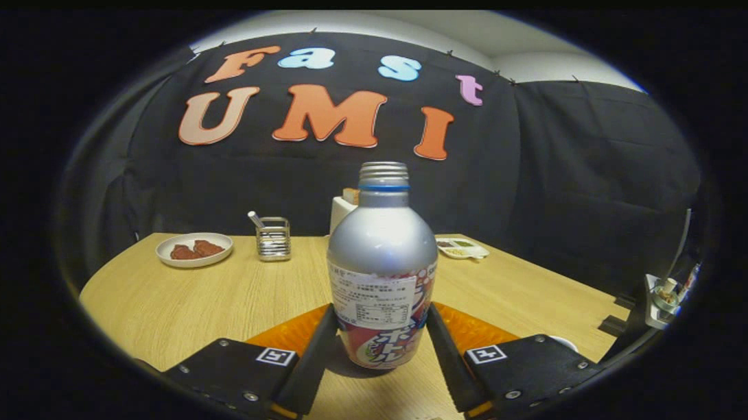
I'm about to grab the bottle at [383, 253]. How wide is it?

57 millimetres

